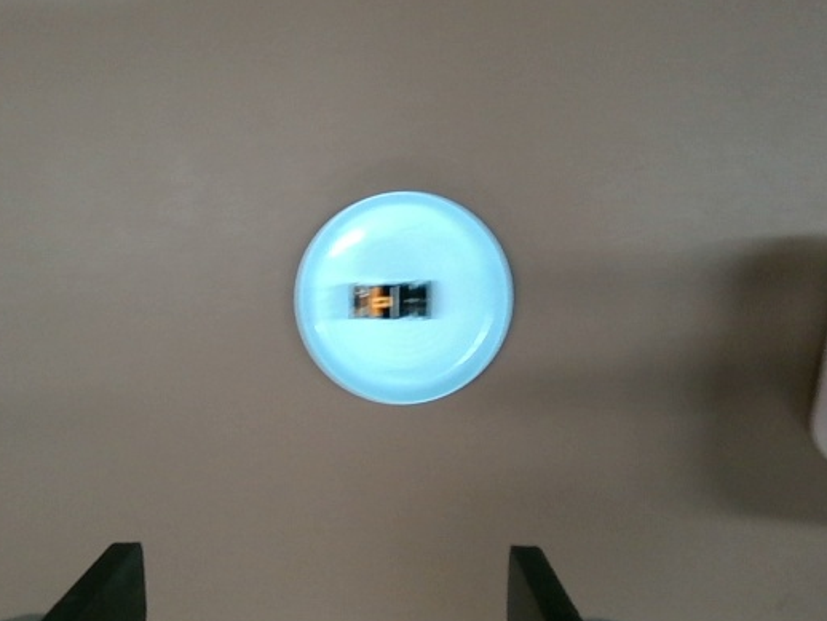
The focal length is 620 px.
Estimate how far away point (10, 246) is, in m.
0.582
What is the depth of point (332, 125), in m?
0.540
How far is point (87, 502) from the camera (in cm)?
62.0
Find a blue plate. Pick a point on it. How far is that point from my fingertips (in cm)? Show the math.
Where the fingertips would meet: pixel (327, 579), depth: about 16.4 cm
Blue plate: pixel (395, 238), depth: about 54.4 cm
Forward = object depth - fingertip depth = 54.4 - 16.4 = 38.0 cm
Right of the fingertips: about 3.6 cm
Down from the fingertips: about -15.6 cm
Straight-line distance = sqrt(forward^2 + right^2 + down^2) = sqrt(38.0^2 + 3.6^2 + (-15.6)^2) = 41.2 cm
